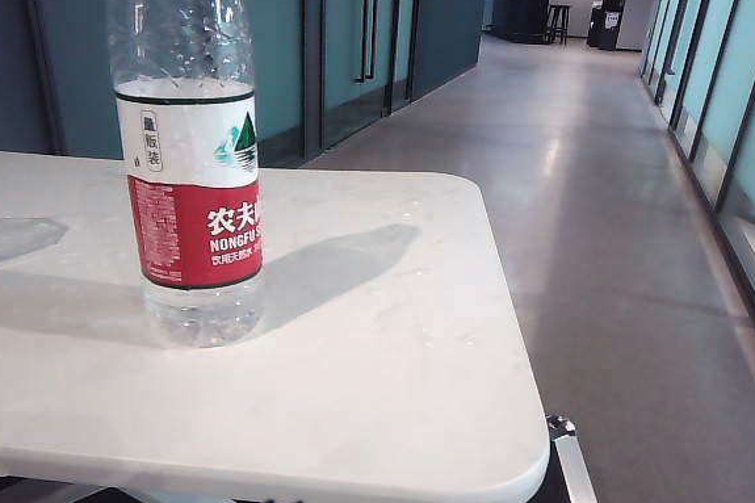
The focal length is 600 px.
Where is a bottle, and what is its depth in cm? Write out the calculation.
Position in the image: (191, 177)
Opposite edges: (126, 165), (256, 157)
Size in the image = sqrt((256 - 126)^2 + (165 - 157)^2) = 130 px
Real size: about 6.0 cm
Distance from the camera = focal length * real size / size in the image = 600 * 6.0 / 130 = 27.7 cm
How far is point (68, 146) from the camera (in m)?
2.019
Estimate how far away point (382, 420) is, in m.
0.267
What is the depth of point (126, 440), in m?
0.252
